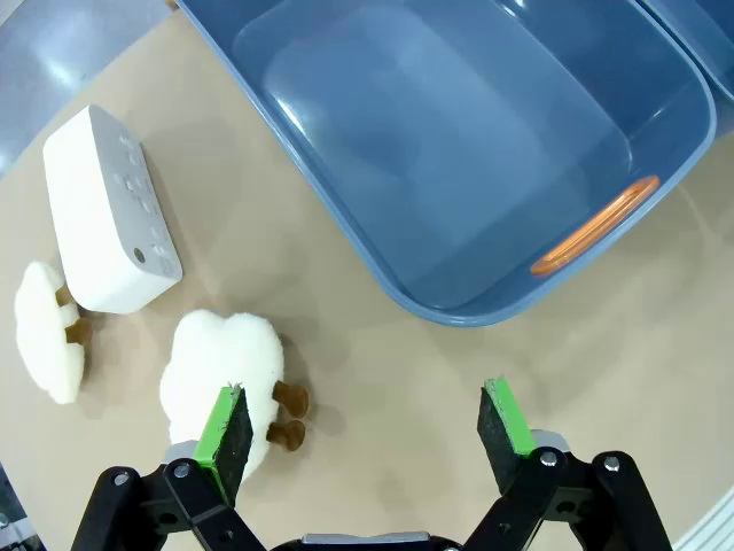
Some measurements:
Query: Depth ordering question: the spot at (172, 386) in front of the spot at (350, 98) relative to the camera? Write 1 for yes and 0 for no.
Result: 1
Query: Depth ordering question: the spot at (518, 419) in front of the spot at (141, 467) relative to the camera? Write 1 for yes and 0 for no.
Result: 1
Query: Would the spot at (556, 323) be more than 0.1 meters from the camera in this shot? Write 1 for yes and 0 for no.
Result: 1
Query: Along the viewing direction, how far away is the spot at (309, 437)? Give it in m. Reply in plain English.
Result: 0.240 meters.
